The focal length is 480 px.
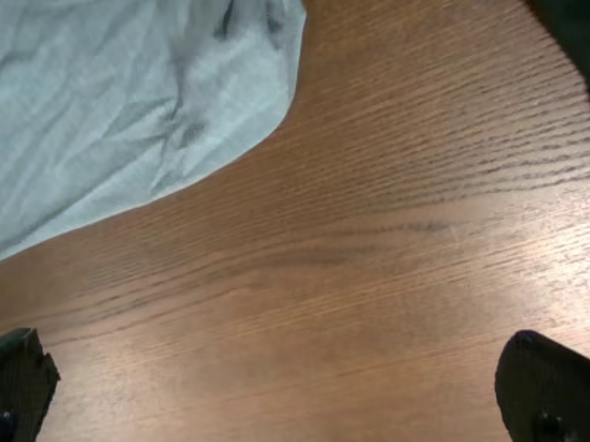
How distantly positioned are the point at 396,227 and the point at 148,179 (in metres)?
0.122

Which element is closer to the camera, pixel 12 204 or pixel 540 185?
pixel 540 185

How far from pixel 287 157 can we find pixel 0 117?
0.455 ft

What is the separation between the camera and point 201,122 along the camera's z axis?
21.1 cm

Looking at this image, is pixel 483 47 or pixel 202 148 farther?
pixel 202 148

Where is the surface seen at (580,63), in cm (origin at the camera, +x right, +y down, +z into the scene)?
(11.0, -6.1, 18.8)

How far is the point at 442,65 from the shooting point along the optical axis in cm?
19.6

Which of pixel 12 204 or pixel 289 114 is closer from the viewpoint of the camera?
pixel 289 114

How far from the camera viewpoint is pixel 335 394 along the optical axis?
284 millimetres

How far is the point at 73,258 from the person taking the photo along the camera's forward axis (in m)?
0.254

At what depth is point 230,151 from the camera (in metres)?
0.218

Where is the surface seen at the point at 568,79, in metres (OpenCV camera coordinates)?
(0.110, -0.057, 0.195)

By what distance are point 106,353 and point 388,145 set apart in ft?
0.682

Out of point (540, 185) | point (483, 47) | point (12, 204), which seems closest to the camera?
point (483, 47)

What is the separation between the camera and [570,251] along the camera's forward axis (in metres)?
0.229

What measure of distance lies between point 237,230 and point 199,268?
0.033 meters

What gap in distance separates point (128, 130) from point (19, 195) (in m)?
0.073

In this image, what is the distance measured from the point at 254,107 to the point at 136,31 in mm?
59

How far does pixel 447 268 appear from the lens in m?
0.239

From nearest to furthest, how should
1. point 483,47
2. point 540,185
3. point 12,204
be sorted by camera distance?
1. point 483,47
2. point 540,185
3. point 12,204

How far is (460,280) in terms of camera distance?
24.1 centimetres

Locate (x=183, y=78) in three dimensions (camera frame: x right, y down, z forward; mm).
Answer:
(-49, -62, 205)

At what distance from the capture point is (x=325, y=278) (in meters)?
0.247
